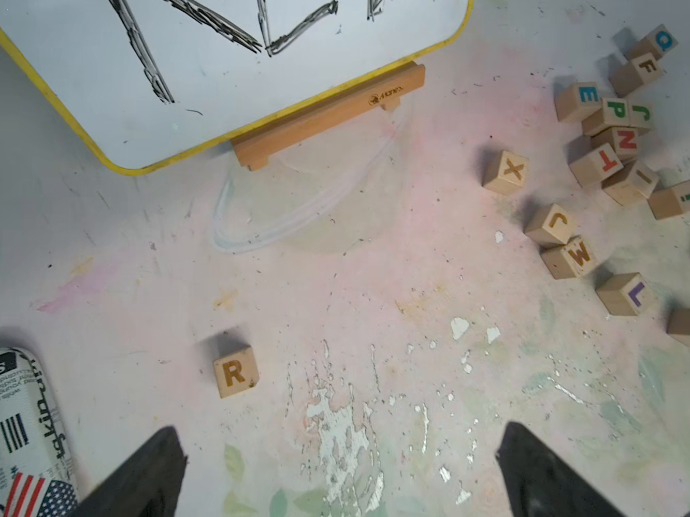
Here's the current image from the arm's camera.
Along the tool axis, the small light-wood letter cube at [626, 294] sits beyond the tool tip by 21 cm.
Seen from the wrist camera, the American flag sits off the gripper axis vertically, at 20 cm down.
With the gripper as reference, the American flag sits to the left.
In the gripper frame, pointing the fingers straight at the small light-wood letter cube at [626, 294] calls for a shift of 28 cm to the right and 12 cm down.
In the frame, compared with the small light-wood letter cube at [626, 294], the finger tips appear lower.
